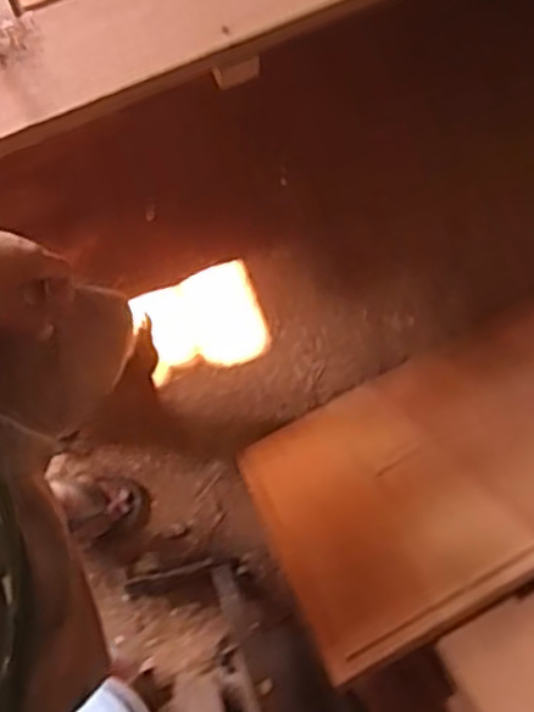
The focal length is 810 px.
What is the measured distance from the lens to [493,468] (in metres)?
1.06

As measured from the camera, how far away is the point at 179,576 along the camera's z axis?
4.713 feet

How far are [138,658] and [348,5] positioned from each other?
108.9 cm

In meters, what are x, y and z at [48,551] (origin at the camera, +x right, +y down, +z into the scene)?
(-0.161, 0.140, 0.651)

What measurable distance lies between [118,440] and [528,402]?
68.2 centimetres

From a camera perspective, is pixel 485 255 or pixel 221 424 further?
pixel 485 255

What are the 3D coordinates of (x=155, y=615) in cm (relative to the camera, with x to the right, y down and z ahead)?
(-17.7, 41.0, 142.8)

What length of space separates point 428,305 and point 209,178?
0.50m

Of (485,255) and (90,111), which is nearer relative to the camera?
(90,111)

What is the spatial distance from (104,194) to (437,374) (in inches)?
27.40

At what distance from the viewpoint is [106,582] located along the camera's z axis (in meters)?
1.42

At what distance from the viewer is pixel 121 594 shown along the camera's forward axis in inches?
56.05

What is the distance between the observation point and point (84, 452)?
143.3cm

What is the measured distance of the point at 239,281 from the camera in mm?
1487

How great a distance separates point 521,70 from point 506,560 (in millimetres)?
1036

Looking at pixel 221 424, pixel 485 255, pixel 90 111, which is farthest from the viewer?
pixel 485 255

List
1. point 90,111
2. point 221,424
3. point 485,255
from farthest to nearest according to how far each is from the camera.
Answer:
1. point 485,255
2. point 221,424
3. point 90,111

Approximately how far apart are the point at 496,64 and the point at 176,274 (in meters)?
0.76

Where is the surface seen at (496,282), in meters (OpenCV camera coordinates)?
(0.470, -0.155, 1.623)

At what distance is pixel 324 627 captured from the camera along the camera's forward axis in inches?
36.85

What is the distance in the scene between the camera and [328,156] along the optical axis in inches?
62.97

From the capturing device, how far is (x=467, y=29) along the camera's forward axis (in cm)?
150.3
